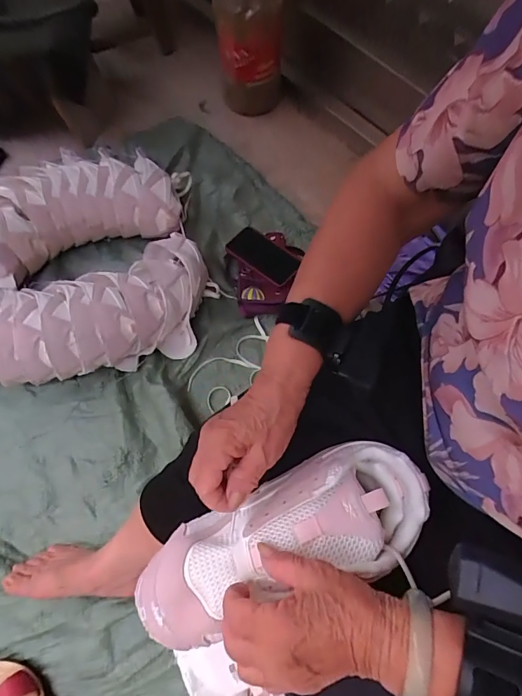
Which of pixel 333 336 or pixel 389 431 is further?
pixel 389 431

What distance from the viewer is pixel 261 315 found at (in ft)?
2.749

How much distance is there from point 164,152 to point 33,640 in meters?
1.034

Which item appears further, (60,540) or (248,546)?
(60,540)

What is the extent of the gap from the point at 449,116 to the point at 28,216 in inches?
31.16

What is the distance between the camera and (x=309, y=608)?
0.836ft

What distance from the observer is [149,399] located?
0.738 meters

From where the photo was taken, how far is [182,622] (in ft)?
1.058

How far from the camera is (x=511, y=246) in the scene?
0.235 metres

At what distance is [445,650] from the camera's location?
22.8cm

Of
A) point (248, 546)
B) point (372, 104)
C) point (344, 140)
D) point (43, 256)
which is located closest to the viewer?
point (248, 546)

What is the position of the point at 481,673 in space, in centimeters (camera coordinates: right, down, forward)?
(12.4, 18.2, 21.5)

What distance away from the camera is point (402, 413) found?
0.388 metres

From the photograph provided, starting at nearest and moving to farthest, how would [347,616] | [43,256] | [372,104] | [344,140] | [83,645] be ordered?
[347,616] < [83,645] < [43,256] < [344,140] < [372,104]

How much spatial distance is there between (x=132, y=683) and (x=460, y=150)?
769mm

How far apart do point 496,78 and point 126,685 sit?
0.809 metres

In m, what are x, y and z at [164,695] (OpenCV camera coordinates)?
(-0.143, 0.519, 0.591)

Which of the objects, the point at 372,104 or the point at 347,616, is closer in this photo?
the point at 347,616

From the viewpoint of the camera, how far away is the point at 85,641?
619mm

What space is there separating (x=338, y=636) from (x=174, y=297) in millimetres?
618

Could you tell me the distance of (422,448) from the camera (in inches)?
14.92

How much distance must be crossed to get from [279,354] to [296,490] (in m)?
0.120

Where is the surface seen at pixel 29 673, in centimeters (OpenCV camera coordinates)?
(-34.3, 48.3, 59.7)
